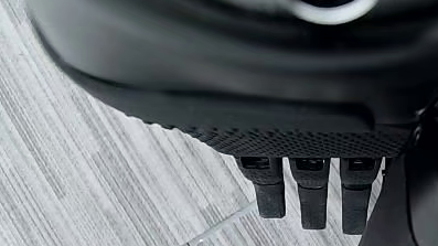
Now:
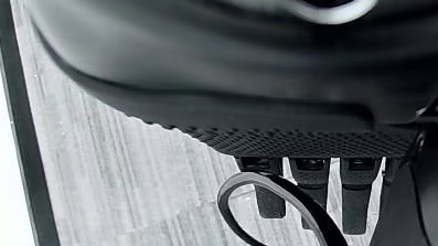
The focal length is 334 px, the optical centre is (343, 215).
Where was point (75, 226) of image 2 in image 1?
out of view
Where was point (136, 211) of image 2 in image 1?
out of view
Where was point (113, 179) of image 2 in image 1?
out of view
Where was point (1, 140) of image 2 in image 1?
out of view
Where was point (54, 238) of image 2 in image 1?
out of view
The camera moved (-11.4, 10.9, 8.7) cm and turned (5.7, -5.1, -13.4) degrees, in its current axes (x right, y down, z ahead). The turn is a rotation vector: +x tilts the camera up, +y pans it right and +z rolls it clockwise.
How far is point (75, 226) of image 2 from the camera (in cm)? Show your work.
In image 1: out of view, so can't triangulate
Depth by eye ≈ 67.6 cm
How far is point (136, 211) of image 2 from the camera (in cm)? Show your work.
In image 1: out of view, so can't triangulate
Depth by eye ≈ 66.1 cm
